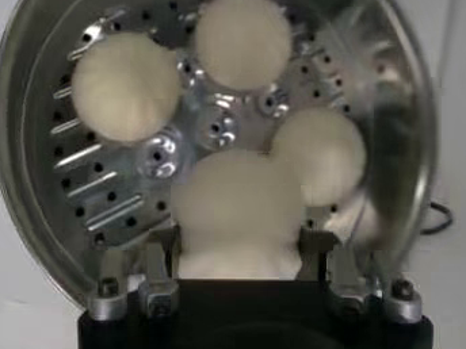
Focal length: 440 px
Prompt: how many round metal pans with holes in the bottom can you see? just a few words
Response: just one

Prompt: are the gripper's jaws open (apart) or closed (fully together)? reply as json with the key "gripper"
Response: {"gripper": "open"}

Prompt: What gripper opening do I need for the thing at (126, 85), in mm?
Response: A gripper closing on the thing at (126, 85) needs an opening of about 74 mm.

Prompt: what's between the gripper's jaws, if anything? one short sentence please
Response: there's a pale, rounded, bun-like thing between the jaws.

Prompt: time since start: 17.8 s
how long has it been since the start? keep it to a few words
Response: 17.8 s

